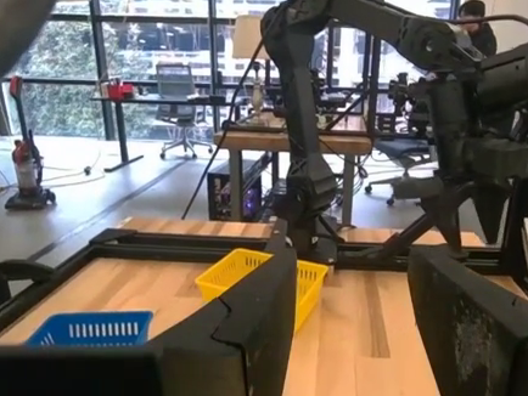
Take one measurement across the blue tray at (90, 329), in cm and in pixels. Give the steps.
Physical size ≈ 11.3 cm
Edges: (39, 328), (147, 328)
Size in the image = 147 − 39 = 108 px
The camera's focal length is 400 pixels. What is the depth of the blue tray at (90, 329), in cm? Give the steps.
Distance from the camera = focal length × physical size ÷ size in the image = 400 × 11.3 ÷ 108 = 41.9 cm
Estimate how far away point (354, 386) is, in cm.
42.6
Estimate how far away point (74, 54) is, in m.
4.510
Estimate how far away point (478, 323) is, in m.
0.069
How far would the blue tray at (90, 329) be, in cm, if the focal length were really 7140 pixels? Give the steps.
Distance from the camera = focal length × physical size ÷ size in the image = 7140 × 11.3 ÷ 108 = 747.1 cm
